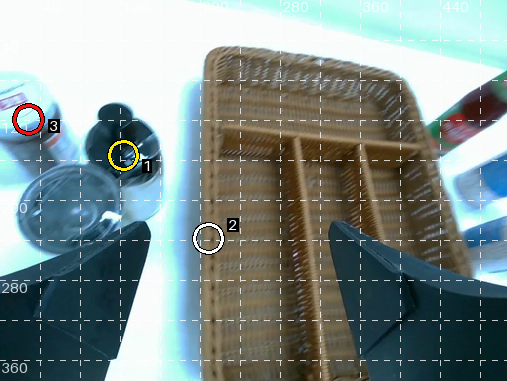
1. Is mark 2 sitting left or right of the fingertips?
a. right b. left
b
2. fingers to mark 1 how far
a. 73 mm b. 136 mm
b
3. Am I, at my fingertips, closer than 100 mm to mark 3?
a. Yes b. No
b
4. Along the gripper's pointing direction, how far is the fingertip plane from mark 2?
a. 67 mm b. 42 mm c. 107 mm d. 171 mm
a
